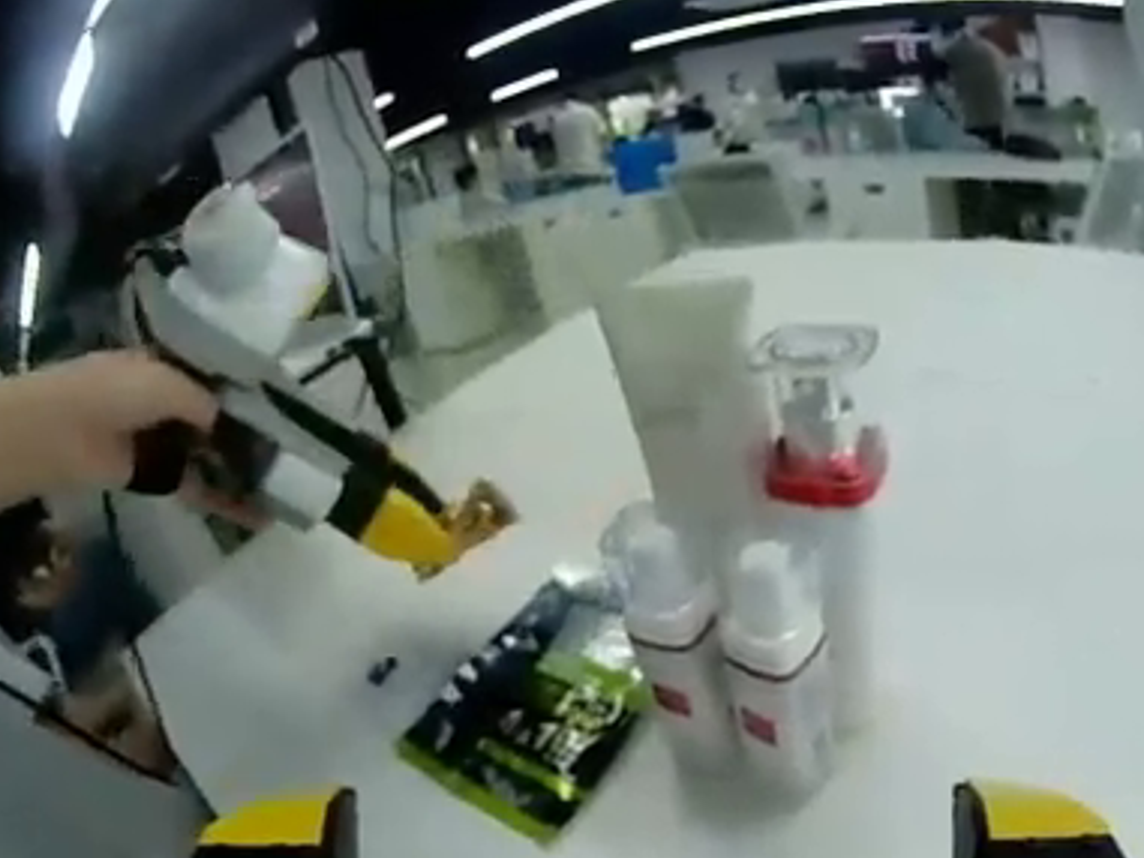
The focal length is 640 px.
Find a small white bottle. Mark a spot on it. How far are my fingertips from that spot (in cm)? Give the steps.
Where the fingertips would meet: pixel (706, 775), depth ≈ 12.8 cm
Small white bottle: pixel (773, 625), depth ≈ 18.7 cm
Ahead = object depth − fingertip depth = 18.7 − 12.8 = 5.9 cm
Right of the fingertips ≈ 2.4 cm
Down from the fingertips ≈ -2.2 cm
Distance = √(ahead² + right² + down²) = √(5.9² + 2.4² + (-2.2)²) = 6.7 cm
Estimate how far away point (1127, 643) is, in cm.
24.4
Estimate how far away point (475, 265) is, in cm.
330.5
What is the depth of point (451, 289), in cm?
333.2
